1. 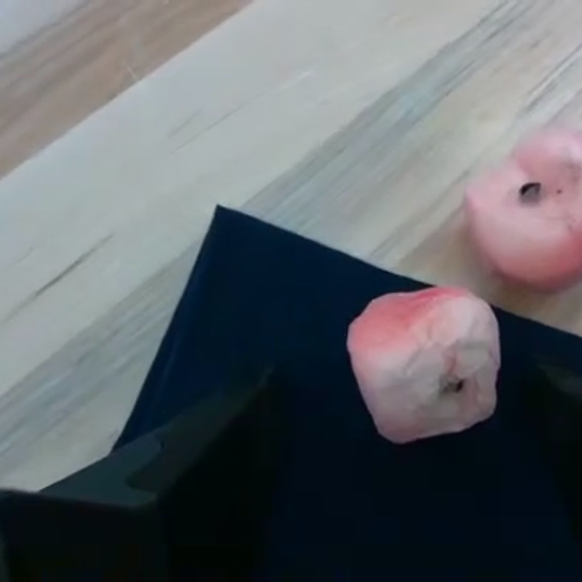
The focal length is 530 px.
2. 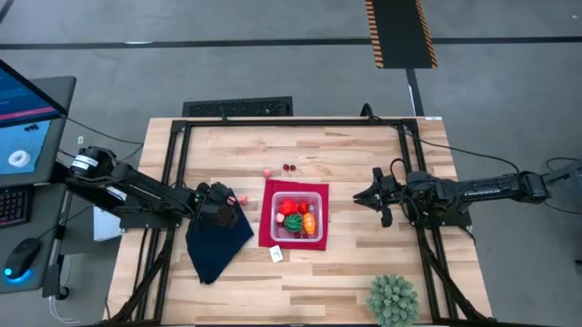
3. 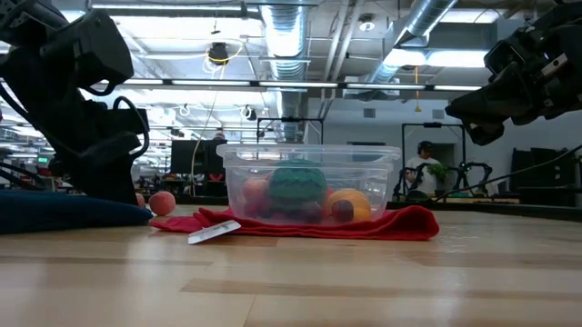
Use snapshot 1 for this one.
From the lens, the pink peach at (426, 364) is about 0.088m away.
